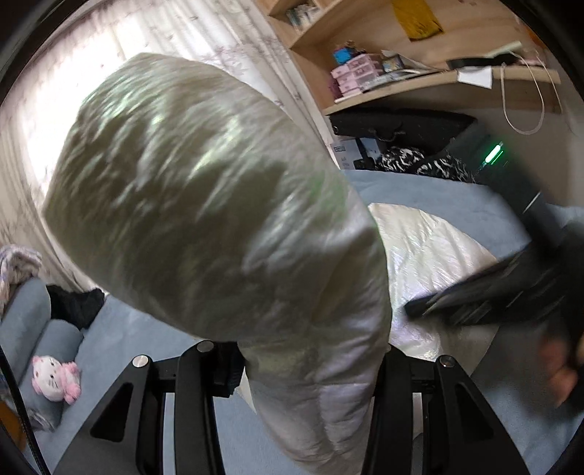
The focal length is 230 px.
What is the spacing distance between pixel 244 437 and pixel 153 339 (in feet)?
1.338

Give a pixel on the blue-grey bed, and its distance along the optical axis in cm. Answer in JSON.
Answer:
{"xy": [438, 193], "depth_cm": 45.2}

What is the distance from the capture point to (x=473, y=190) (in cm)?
39.8

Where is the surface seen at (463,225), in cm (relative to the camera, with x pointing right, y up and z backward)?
(32.2, 4.2, -33.5)

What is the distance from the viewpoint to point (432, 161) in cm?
67.9

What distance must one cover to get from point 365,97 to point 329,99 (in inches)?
13.43

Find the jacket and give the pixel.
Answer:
(431, 249)

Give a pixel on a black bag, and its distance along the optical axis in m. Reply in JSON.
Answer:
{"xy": [401, 124], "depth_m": 0.740}

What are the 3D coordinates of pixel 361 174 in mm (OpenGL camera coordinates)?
(240, 253, -728)

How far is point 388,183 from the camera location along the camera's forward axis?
59.4 centimetres

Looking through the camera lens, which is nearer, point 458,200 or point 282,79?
point 458,200

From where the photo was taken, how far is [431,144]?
695 mm

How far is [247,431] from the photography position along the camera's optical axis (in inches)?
9.24

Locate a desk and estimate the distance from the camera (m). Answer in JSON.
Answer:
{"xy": [419, 83], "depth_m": 0.535}

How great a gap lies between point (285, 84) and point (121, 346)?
4.658 feet

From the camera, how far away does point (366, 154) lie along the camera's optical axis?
106.1cm

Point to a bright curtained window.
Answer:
[182,29]

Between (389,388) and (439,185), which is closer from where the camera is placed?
(389,388)

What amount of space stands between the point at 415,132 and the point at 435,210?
1.694 ft

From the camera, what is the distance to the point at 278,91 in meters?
1.022

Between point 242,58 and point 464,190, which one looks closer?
point 464,190

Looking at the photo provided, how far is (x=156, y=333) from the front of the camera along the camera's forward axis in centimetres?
51.1
